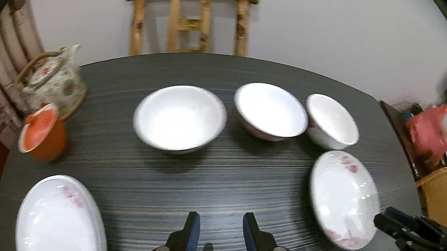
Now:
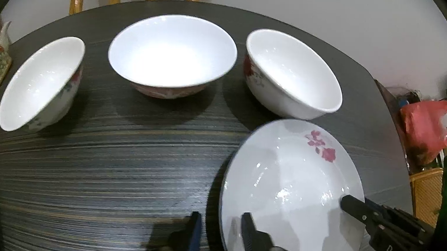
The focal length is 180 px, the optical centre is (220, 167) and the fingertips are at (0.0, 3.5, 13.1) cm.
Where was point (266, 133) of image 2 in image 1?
[320, 162]
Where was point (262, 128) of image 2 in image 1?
[318, 159]
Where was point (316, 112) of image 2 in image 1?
[345, 145]
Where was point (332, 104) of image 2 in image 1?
[353, 138]
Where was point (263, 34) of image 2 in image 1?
[315, 99]
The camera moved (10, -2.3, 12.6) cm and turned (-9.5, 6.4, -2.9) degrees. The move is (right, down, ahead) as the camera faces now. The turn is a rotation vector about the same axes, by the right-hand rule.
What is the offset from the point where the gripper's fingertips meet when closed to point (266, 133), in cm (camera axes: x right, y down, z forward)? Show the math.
Same point in image 1: (320, 162)
Lens distortion: too large to triangulate
Depth ≈ 14.9 cm
Right of the camera = (x - centre x) * depth / focal length = (266 - 220) * 14.9 / 180 = 3.8 cm
Down from the camera = (y - centre y) * depth / focal length = (133 - 167) * 14.9 / 180 = -2.8 cm
Offset = (right, down, depth) - fingertips = (3.8, -2.8, 14.9) - (0.0, 3.5, 13.1) = (3.8, -6.3, 1.8) cm
Is that point where the fingertips would close? no
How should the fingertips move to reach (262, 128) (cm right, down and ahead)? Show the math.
Same point in image 1: (318, 159)
Lens distortion: too large to triangulate
Depth ≈ 14.6 cm
Right of the camera ≈ 3.5 cm
Down from the camera ≈ -3.3 cm
Offset = (right, down, depth) - fingertips = (3.5, -3.3, 14.6) - (0.0, 3.5, 13.1) = (3.5, -6.8, 1.5) cm
Is that point where the fingertips would close? no
